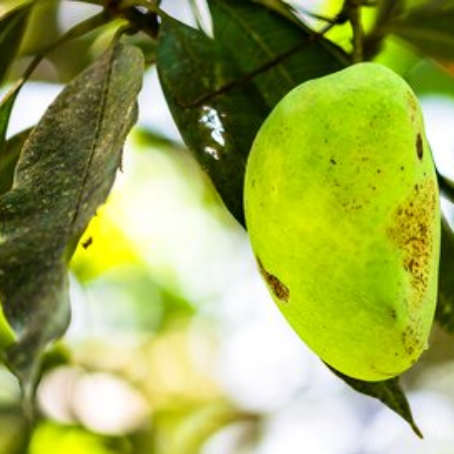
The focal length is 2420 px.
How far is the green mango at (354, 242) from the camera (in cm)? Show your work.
Edge pixels: (360, 62), (360, 380)
True size ≈ 10.5 cm
Size in the image = 380 - 62 = 318 px
Depth = focal length · true size / size in the image = 2420 · 10.5 / 318 = 79.9 cm
